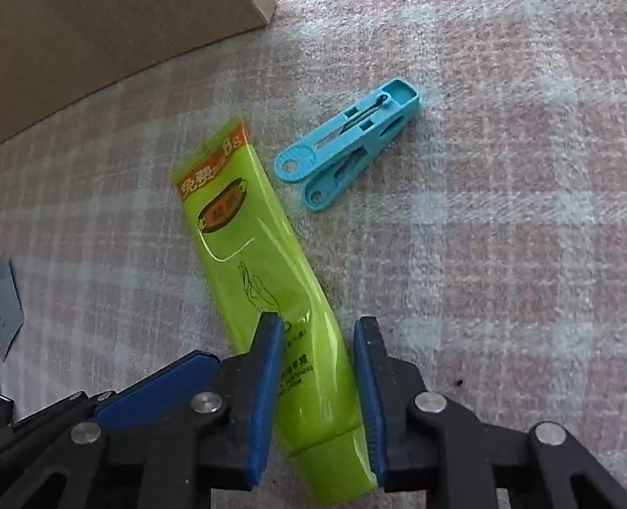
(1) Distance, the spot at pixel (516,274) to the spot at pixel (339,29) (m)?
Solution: roughly 0.121 metres
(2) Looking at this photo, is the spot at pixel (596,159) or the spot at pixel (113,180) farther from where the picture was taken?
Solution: the spot at pixel (113,180)
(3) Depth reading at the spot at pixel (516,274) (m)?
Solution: roughly 0.110 metres
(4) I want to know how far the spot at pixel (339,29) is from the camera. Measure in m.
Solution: roughly 0.153 metres
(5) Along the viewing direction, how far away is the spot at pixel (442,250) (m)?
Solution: roughly 0.122 metres
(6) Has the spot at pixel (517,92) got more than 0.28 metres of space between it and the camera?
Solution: no
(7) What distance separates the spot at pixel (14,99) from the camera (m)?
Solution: roughly 0.260 metres
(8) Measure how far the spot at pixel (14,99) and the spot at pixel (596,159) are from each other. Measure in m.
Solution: roughly 0.397 metres
